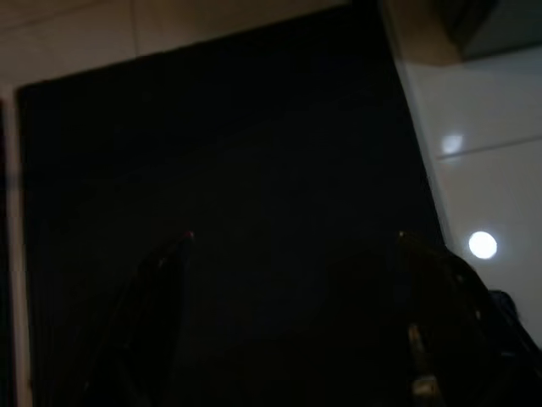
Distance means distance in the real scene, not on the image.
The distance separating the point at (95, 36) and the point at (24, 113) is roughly 251 mm.
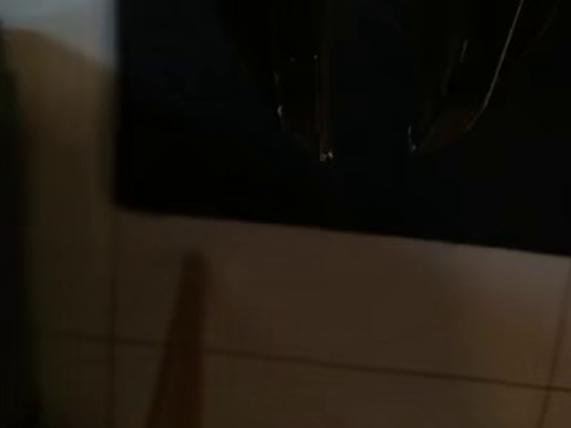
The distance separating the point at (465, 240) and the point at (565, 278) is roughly 128 mm.
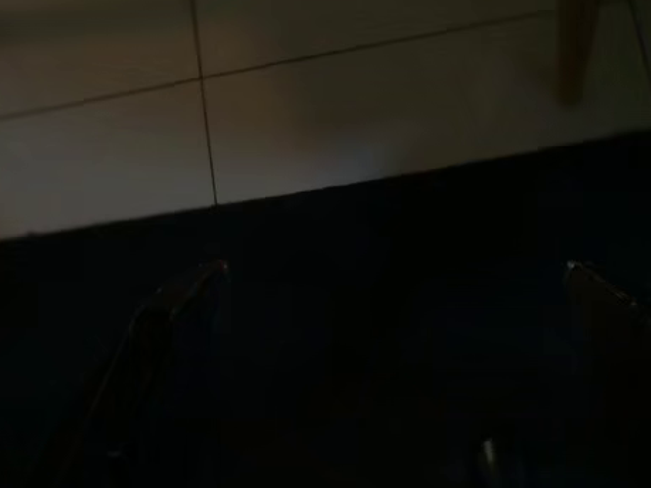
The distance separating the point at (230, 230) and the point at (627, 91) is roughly 492 mm.
